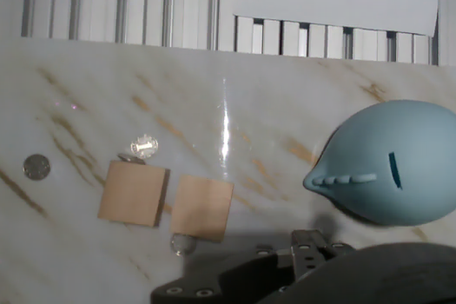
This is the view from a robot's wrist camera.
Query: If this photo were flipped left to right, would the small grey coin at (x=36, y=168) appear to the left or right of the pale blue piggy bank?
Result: right
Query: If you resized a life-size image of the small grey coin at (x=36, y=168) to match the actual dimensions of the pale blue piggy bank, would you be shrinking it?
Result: no
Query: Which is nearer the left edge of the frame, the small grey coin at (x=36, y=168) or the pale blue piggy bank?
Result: the small grey coin
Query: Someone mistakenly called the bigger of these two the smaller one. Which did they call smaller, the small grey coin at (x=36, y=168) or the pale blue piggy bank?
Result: the pale blue piggy bank
